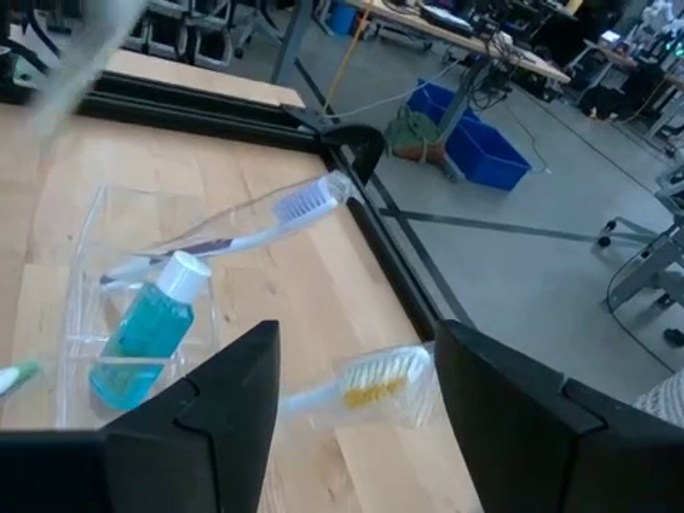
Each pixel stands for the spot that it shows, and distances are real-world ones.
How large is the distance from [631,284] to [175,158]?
2.66 m

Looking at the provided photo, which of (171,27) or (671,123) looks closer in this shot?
(171,27)

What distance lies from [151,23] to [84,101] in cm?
169.5

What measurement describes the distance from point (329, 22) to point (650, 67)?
3337 mm

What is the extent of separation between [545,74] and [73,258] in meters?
2.75

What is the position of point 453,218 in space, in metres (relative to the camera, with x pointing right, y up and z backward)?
(0.606, 0.207, -2.559)

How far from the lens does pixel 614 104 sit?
5.13 metres

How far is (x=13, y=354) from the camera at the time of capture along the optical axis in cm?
24.9

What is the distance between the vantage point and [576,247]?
2.92 meters

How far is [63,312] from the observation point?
0.28 meters

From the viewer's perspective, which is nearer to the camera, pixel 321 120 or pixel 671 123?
pixel 321 120

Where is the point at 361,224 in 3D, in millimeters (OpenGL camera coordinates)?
(19, 34, -491)

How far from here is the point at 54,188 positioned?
35.7 cm

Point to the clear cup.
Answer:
[104,305]

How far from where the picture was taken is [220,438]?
0.06m

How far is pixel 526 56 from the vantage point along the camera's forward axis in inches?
101.56

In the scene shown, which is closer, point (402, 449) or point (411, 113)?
point (402, 449)

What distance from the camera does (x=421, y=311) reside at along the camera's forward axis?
1.322 feet
